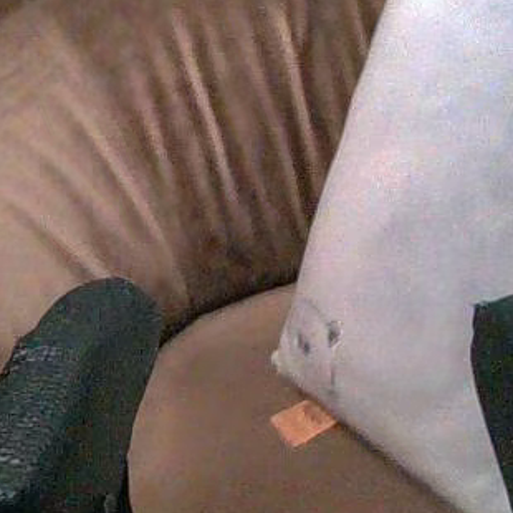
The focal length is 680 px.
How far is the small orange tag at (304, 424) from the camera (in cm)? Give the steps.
Real size ≈ 3.8 cm
Edge pixels: (292, 403), (313, 440)
Size in the image = √((313 - 292)² + (440 - 403)²) = 43 px
Depth = focal length · real size / size in the image = 680 · 3.8 / 43 = 60.1 cm
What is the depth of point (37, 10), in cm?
60.7
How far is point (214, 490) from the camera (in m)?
0.541
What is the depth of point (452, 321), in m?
0.438
